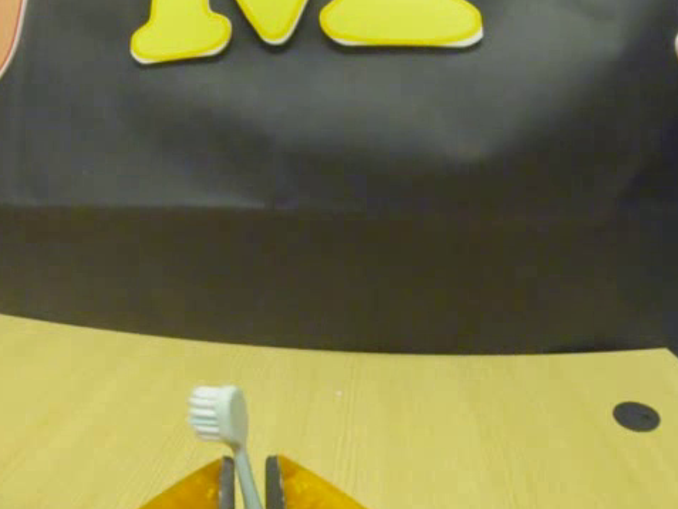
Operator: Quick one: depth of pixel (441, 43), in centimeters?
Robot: Around 39.2 cm.
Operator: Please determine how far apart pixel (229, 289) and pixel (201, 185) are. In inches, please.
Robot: Around 5.0 in.
